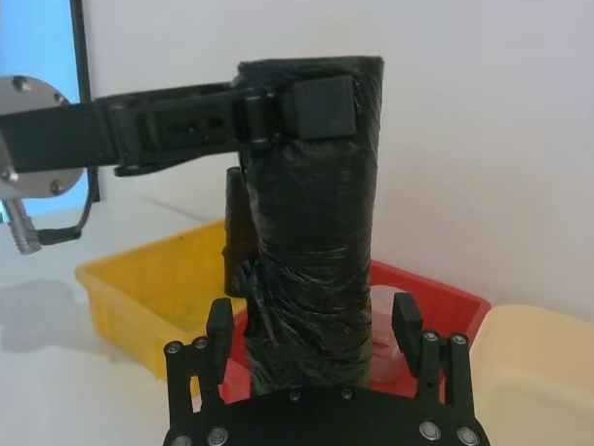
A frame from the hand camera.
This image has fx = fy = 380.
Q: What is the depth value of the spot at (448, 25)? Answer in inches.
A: ~16 in.
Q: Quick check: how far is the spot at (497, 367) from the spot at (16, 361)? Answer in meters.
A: ~0.48 m.
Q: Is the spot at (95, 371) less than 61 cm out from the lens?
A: Yes.
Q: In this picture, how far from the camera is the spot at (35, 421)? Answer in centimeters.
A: ~31 cm.
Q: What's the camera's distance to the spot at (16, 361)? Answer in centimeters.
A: ~36 cm.
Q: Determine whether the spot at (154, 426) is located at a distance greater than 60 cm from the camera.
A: No.
